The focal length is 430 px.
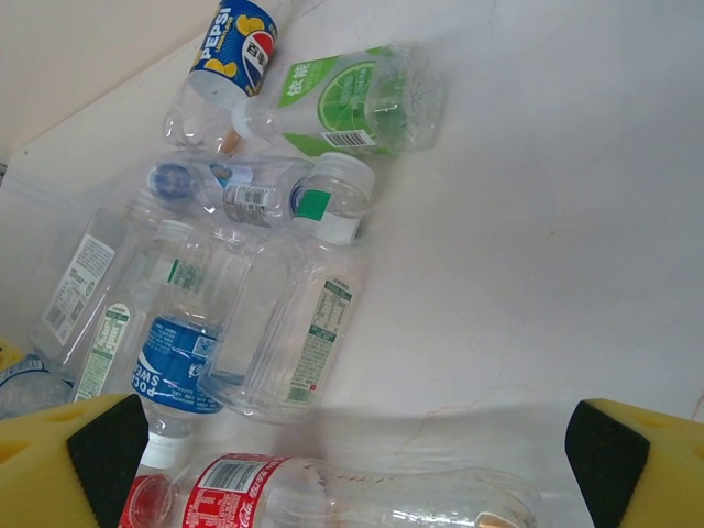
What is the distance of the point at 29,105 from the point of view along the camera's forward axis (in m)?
0.61

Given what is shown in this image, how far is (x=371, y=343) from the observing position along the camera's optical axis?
262 millimetres

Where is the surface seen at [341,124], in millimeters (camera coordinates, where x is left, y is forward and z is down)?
(5, 271, -87)

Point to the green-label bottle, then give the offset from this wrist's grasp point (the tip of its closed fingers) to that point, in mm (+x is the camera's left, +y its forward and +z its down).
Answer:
(345, 99), offset (4, 170, -134)

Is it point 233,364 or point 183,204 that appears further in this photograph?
point 183,204

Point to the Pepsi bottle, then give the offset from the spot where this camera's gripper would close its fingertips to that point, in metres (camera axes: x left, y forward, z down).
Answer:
[235,37], offset (0.098, 0.270, -0.225)

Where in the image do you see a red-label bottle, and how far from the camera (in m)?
(330,495), 0.216 m

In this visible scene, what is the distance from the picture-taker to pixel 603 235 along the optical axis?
0.22 meters

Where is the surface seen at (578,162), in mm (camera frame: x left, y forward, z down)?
(-125, 235, -56)

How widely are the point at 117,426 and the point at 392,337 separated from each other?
0.605 feet

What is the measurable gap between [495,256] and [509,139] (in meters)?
0.08

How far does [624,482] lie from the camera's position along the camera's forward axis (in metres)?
0.07

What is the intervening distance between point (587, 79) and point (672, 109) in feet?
0.16

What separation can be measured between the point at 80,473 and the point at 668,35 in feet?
1.04

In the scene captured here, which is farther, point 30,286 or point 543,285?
point 30,286

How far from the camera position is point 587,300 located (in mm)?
210

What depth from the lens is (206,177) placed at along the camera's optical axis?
331 millimetres

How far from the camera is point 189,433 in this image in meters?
0.28

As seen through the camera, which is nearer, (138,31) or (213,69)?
(213,69)

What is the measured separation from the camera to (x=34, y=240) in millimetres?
554
